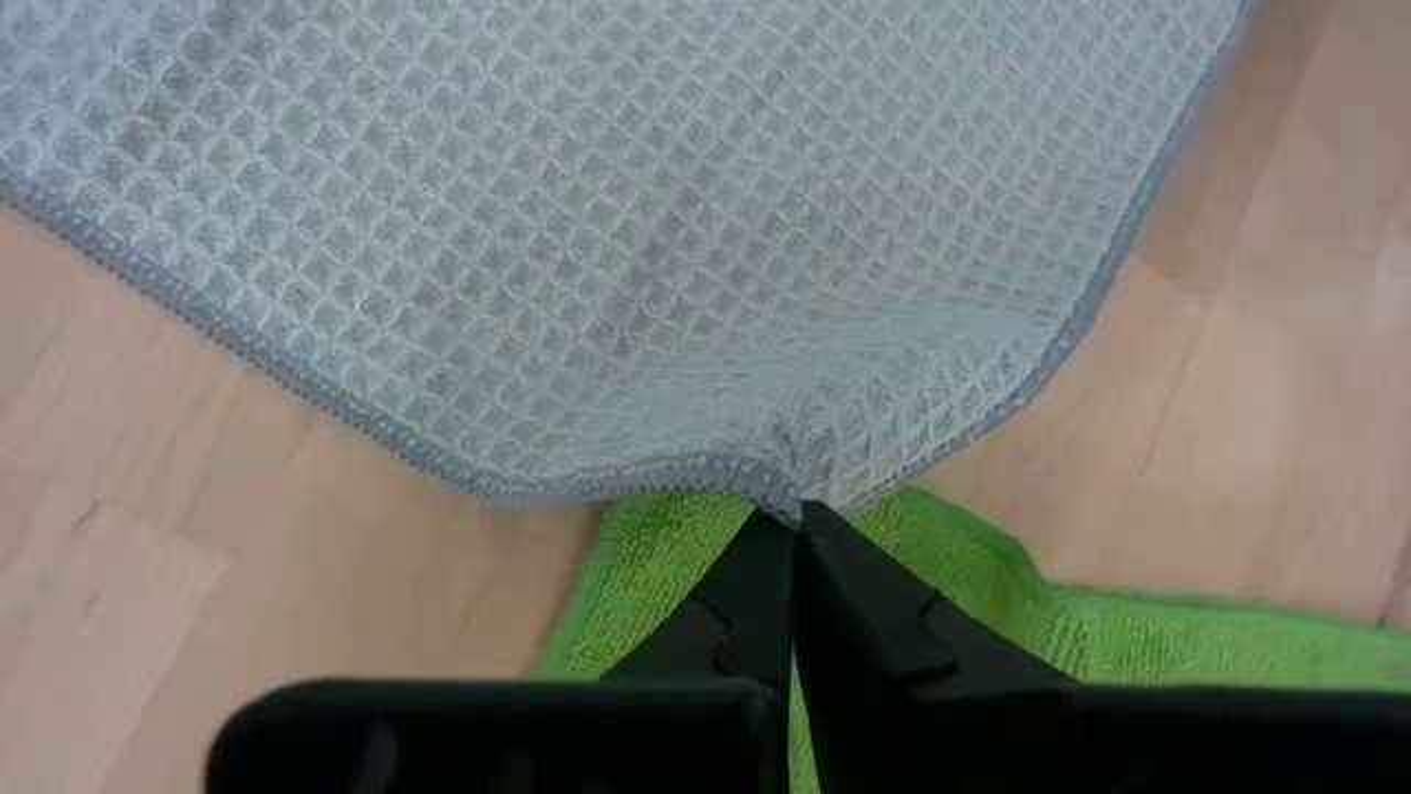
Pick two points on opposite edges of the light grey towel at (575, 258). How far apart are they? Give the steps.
True size ≈ 22.2 cm
Endpoints: (95, 258), (1121, 258)
Size in pixels = 1121 − 95 = 1026 px
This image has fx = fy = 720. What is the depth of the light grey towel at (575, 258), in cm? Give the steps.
Depth = focal length × true size / size in pixels = 720 × 22.2 / 1026 = 15.6 cm
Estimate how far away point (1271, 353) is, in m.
0.204
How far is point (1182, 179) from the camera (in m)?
0.197
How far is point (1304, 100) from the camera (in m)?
0.209
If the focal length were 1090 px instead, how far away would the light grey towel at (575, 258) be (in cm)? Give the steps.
Depth = focal length × true size / size in pixels = 1090 × 22.2 / 1026 = 23.6 cm
